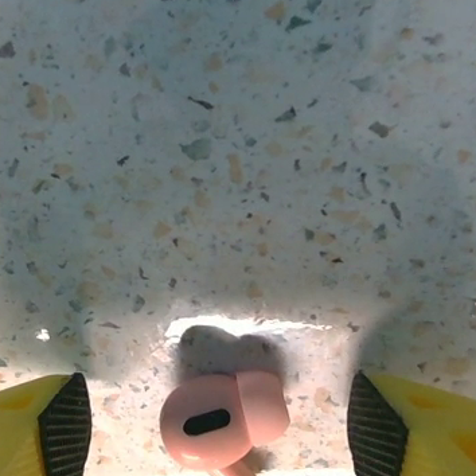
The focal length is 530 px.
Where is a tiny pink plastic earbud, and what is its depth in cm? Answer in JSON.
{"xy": [211, 420], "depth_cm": 8.6}
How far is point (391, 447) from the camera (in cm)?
7.3
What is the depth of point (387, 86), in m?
0.076
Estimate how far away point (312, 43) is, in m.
0.074
